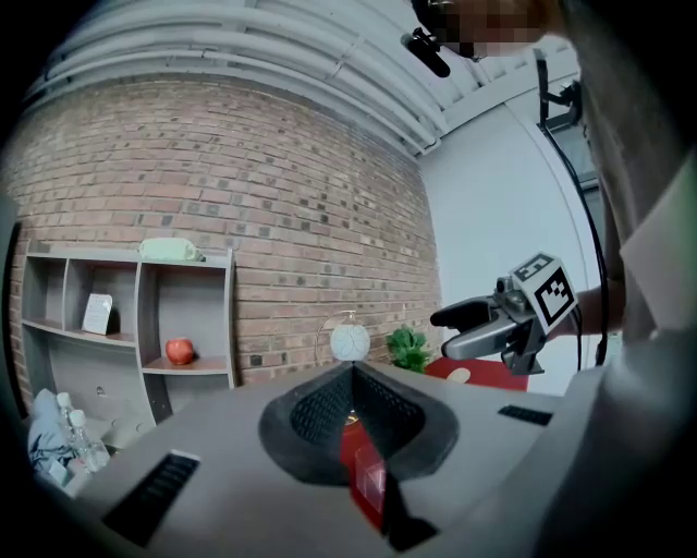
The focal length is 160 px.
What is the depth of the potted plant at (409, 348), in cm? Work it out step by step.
Real size ≈ 21.8 cm
Opposite edges: (386, 341), (429, 355)
Size in pixels = √((429 − 386)² + (355 − 341)²) = 45 px
Distance from the camera = focal length × real size / size in pixels = 160 × 21.8 / 45 = 77.5 cm
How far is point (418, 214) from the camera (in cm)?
124.6
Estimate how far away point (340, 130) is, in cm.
89.7
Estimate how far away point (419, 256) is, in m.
1.149
